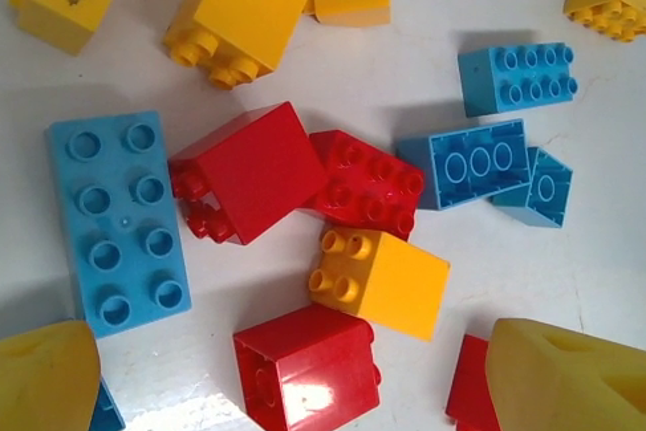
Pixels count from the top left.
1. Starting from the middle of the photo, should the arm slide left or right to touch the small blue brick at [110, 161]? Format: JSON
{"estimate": "left"}
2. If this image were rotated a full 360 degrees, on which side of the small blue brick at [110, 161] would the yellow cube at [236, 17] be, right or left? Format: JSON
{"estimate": "right"}
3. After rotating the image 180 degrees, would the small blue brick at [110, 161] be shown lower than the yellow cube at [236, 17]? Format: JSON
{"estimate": "no"}
